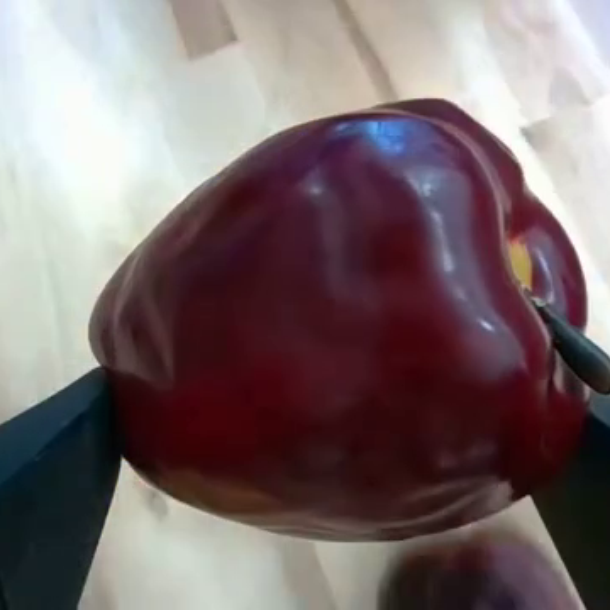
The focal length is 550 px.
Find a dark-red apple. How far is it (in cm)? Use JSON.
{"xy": [331, 322], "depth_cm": 7.1}
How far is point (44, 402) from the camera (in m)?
0.088
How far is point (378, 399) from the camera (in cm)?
7.0
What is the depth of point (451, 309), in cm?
6.7
